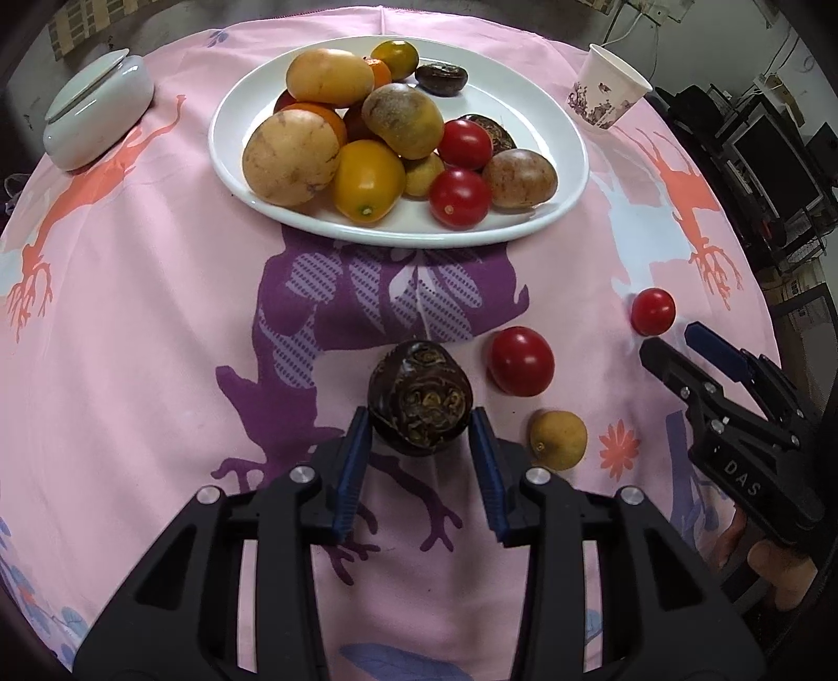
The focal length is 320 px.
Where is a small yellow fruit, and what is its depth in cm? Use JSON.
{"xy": [558, 439], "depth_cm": 12.6}
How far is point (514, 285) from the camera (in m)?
0.167
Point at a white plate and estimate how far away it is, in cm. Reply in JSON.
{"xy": [524, 88], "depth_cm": 20.9}
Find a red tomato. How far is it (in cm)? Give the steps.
Position in the image: (519, 361)
Endpoints: (520, 326), (520, 397)
Size in the image = 397 − 326 = 71 px
Actual size ≈ 3.1 cm
Depth = focal length × actual size / size in the image = 320 × 3.1 / 71 = 14.0 cm
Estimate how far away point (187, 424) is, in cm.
11.7
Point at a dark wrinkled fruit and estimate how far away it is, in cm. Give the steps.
Position in the image: (419, 401)
Endpoints: (384, 356), (452, 441)
Size in the image = √((452 − 384)² + (441 − 356)²) = 109 px
Actual size ≈ 4.0 cm
Depth = focal length × actual size / size in the image = 320 × 4.0 / 109 = 11.7 cm
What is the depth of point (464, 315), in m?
0.157
